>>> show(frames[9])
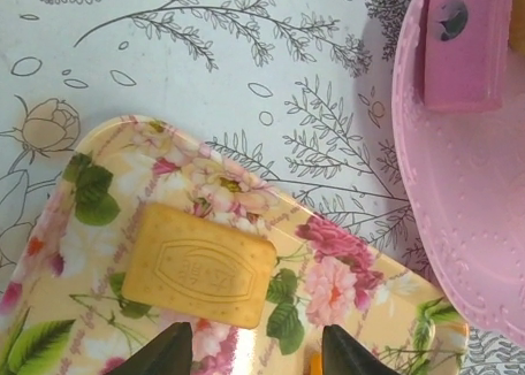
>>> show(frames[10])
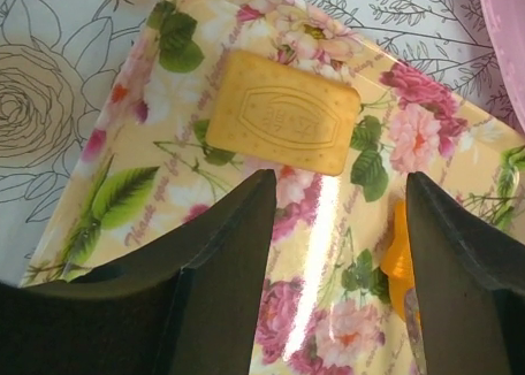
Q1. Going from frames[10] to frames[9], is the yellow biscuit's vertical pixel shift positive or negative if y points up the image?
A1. negative

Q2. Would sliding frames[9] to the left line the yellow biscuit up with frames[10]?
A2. no

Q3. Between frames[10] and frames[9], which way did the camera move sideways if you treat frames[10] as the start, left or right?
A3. right

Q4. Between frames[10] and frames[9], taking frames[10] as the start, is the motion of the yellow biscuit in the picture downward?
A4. yes

